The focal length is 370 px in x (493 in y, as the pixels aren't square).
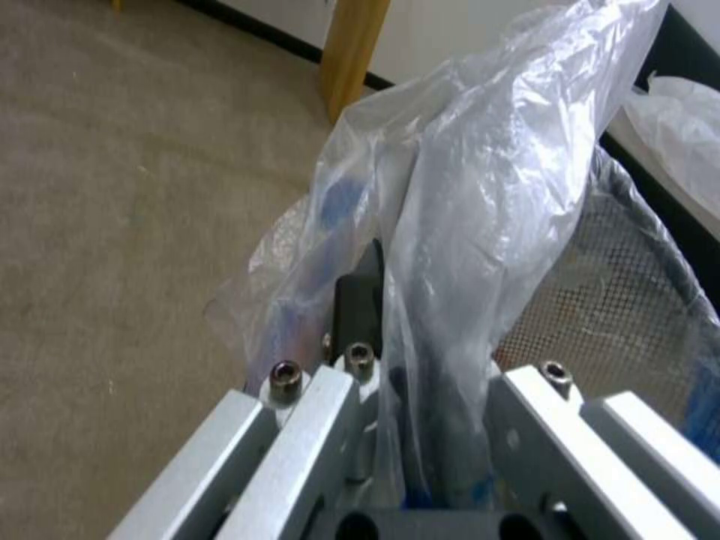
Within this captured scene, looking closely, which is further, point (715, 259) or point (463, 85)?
point (715, 259)

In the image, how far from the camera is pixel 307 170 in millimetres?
1064

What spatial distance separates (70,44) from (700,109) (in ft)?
8.706

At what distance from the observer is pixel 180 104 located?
984 millimetres

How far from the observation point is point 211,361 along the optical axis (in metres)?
0.609

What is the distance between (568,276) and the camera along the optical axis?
0.190m

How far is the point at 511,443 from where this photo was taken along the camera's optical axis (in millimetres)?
83

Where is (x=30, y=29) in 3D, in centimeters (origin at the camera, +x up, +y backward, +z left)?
(43.1, -88.6, 80.0)

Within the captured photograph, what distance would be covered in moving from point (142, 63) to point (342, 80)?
61.2 centimetres

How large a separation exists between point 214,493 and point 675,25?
2648 mm

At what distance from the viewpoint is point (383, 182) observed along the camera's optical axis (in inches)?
4.97

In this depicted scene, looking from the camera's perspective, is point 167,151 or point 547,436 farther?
point 167,151

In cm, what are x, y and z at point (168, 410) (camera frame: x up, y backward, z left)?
(-15.9, -53.7, 28.2)

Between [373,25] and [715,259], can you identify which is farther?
[715,259]

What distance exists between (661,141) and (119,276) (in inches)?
88.28

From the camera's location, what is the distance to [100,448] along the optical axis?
1.555 ft

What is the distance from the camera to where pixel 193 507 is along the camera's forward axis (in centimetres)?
6.1
